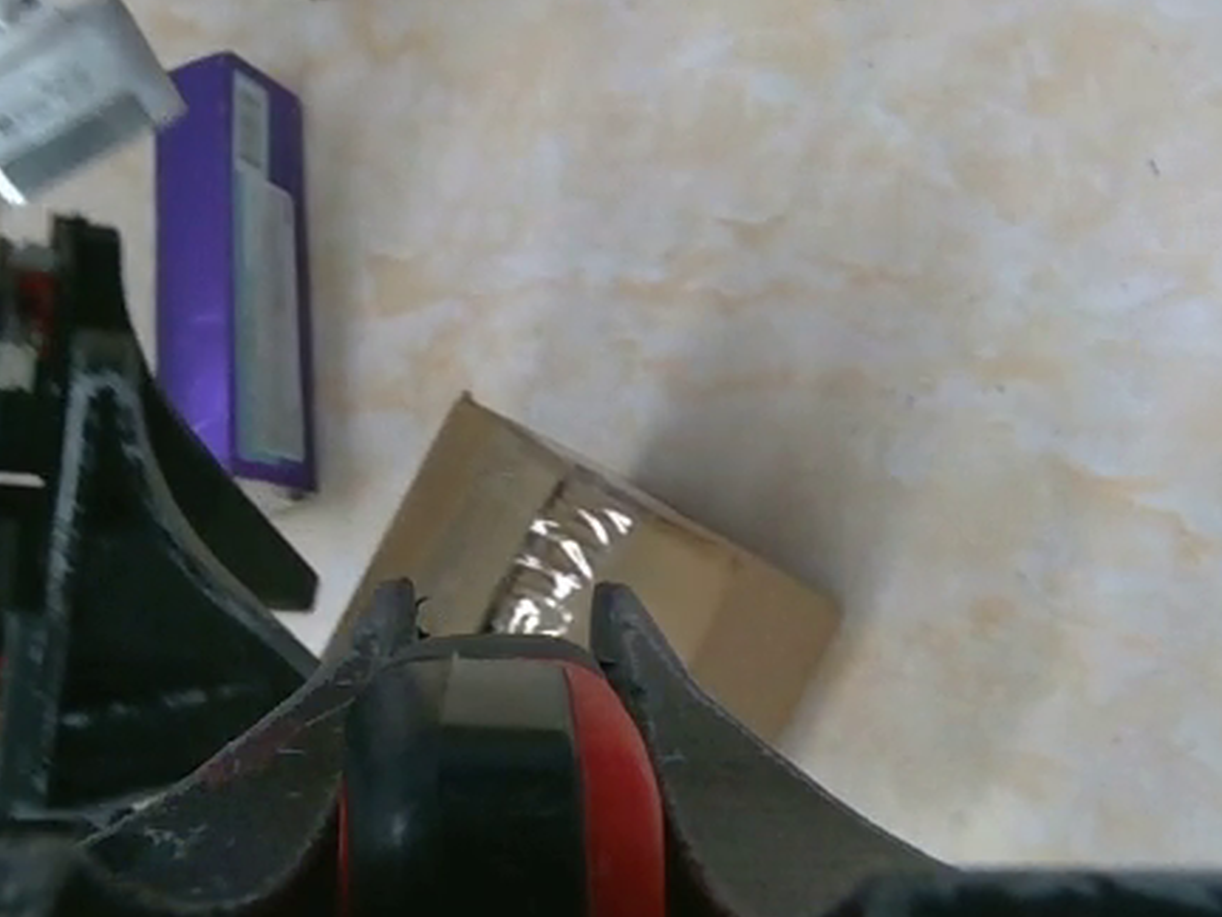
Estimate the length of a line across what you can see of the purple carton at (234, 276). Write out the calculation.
Physical span: about 6.0 cm
Endpoints: (155, 279), (305, 274)
Span in pixels = sqrt((305 - 155)^2 + (279 - 274)^2) = 150 px
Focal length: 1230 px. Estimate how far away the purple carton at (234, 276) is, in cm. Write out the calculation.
Distance from the camera = focal length * physical span / span in pixels = 1230 * 6.0 / 150 = 49.2 cm
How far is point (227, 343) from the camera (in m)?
0.470
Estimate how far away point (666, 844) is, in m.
0.076
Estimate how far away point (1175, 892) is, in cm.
3.4
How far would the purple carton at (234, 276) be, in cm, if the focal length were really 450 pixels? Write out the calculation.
Distance from the camera = focal length * physical span / span in pixels = 450 * 6.0 / 150 = 18.0 cm
